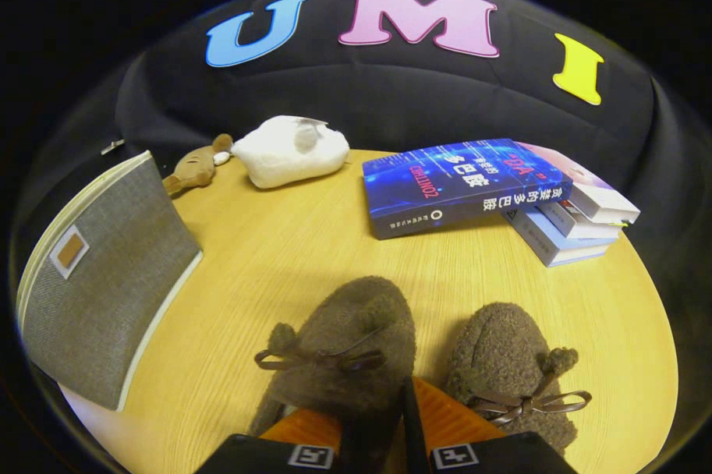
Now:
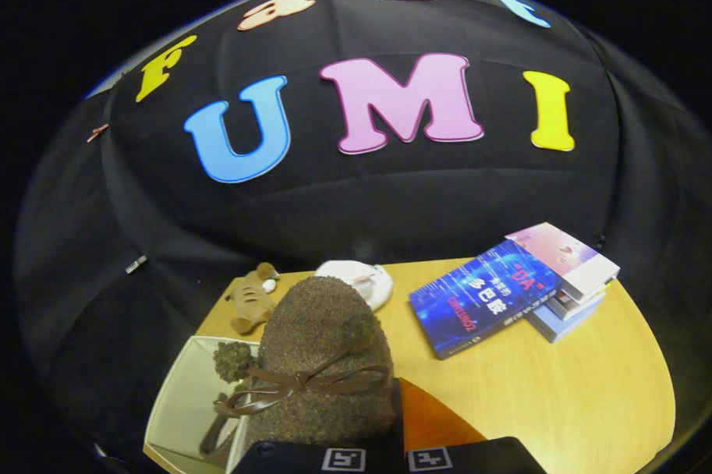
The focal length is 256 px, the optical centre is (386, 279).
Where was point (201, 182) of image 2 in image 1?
[200, 70]
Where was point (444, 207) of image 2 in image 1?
[439, 108]
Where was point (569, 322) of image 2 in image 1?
[574, 245]
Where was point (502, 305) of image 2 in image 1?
[483, 180]
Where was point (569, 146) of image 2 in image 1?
[595, 101]
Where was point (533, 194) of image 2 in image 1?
[545, 124]
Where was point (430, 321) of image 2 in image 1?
[377, 184]
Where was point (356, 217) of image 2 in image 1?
[337, 101]
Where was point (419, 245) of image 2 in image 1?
[402, 146]
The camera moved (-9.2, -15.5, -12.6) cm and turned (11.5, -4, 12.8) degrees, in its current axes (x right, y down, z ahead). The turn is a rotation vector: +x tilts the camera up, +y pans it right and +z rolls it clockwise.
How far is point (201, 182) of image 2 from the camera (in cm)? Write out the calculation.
Same point in image 1: (200, 70)
Lens distortion: too large to triangulate
Depth by eye ≈ 57.3 cm
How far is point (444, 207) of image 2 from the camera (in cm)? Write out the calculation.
Same point in image 1: (439, 108)
Lens distortion: too large to triangulate
Depth by eye ≈ 66.3 cm
